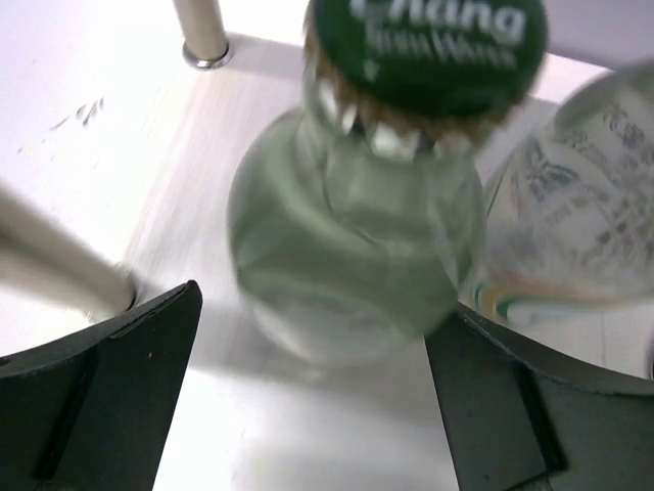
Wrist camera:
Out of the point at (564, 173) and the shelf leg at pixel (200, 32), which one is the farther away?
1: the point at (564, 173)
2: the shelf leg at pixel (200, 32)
2: the shelf leg at pixel (200, 32)
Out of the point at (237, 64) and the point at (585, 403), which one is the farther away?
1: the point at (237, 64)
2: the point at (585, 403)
1: the point at (237, 64)
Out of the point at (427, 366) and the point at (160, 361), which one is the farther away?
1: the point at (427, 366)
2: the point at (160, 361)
1: the point at (427, 366)
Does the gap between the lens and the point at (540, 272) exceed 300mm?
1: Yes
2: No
2: No
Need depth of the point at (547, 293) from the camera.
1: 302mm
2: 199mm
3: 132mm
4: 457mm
3: 132mm
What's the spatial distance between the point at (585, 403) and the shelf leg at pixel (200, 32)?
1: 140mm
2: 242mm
2: 242mm
